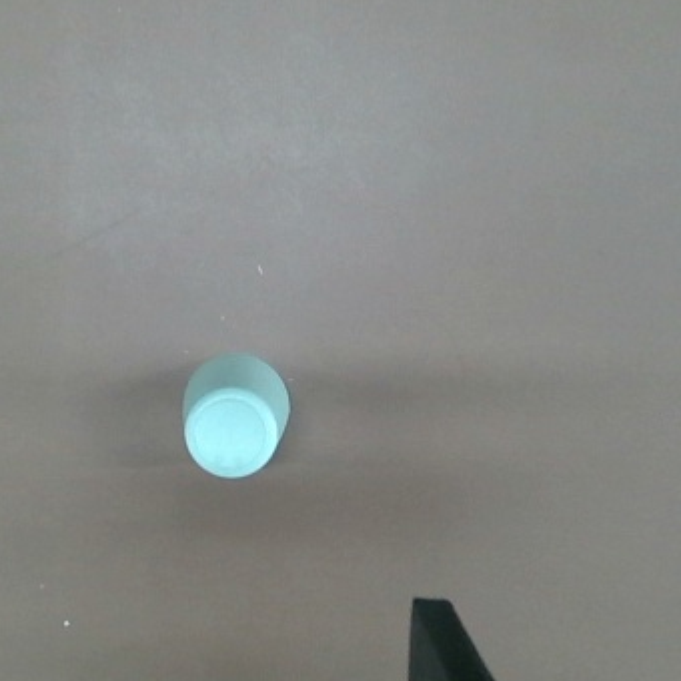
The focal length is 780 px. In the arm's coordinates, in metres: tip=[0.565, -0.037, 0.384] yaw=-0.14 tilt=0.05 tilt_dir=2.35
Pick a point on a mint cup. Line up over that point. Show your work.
Mint cup: pixel (237, 415)
Going straight down, the gripper lands at: (237, 391)
Offset right in the picture ≈ 0.000 m
Offset up in the picture ≈ -0.015 m
Picture right, in the arm's axes = (cos(yaw), sin(yaw)) = (cos(-0.14), sin(-0.14)) = (0.990, -0.140)
Picture up, in the arm's axes = (-sin(yaw), cos(yaw)) = (0.140, 0.990)
Move = offset right × picture right + offset up × picture up = 0.000 × (0.990, -0.140) + (-0.015) × (0.140, 0.990) = (-0.002, -0.015) m
New position = tip + move = (0.565, -0.037) + (-0.002, -0.015) = (0.563, -0.052) m
Distance to move = √((-0.002)² + (-0.015)²) = 0.015 m
Lined up to begin with (within 0.02 m)? 0.015 < 0.02, so yes
